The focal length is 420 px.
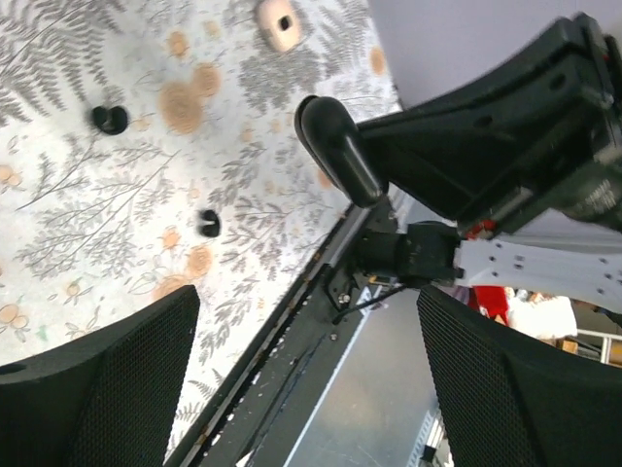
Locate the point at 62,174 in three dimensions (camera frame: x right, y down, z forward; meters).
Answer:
(-0.182, -0.043, 0.306)

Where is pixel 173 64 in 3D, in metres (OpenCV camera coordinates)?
(-0.122, -0.150, 0.372)

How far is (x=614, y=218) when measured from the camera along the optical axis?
210mm

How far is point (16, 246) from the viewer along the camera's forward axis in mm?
285

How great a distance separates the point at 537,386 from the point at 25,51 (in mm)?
352

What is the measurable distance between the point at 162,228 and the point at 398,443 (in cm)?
59.7

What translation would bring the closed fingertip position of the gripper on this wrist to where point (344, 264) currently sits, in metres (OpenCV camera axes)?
(0.046, 0.022, 0.422)

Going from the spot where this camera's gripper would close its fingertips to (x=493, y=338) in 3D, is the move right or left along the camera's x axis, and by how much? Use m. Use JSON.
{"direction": "right", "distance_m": 0.041}

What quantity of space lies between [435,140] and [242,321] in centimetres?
30.6

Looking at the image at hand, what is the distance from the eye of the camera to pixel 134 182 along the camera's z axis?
0.349 meters

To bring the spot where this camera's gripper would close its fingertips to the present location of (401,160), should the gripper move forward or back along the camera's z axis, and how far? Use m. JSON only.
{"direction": "forward", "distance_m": 0.080}

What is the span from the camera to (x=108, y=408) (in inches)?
3.27

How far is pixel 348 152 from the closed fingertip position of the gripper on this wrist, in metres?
0.079

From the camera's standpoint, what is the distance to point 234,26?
1.390 feet

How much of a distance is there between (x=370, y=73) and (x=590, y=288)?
0.406m

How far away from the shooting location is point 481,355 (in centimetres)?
9.5

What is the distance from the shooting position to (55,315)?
1.004 feet

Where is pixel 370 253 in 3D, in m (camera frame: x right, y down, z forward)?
(0.083, 0.028, 0.579)

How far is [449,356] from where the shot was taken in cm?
11.7

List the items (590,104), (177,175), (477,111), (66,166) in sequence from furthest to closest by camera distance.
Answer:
(177,175) → (66,166) → (477,111) → (590,104)

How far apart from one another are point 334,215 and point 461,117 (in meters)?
0.367

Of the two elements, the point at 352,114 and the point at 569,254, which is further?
the point at 352,114

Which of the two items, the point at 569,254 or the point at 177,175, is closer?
the point at 177,175

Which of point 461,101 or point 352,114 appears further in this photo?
point 352,114

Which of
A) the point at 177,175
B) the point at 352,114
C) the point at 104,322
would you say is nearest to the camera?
the point at 104,322

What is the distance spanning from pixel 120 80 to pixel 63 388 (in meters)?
0.326

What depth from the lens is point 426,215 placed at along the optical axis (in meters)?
0.770
